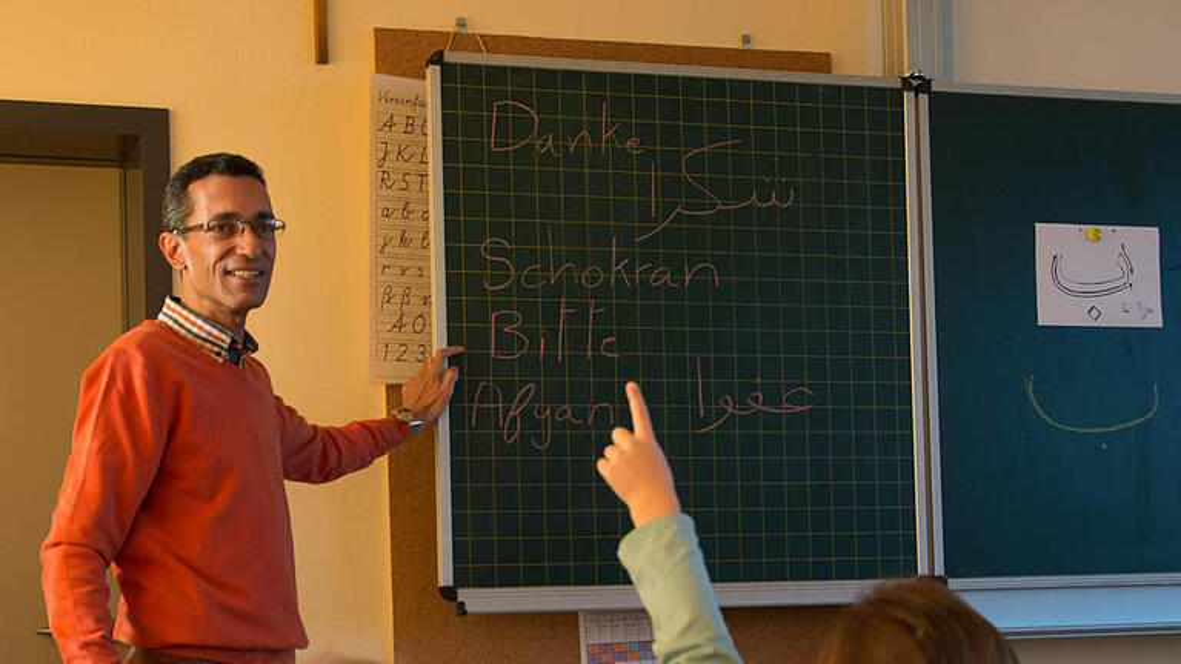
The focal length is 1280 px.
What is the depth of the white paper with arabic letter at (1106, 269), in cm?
321.7
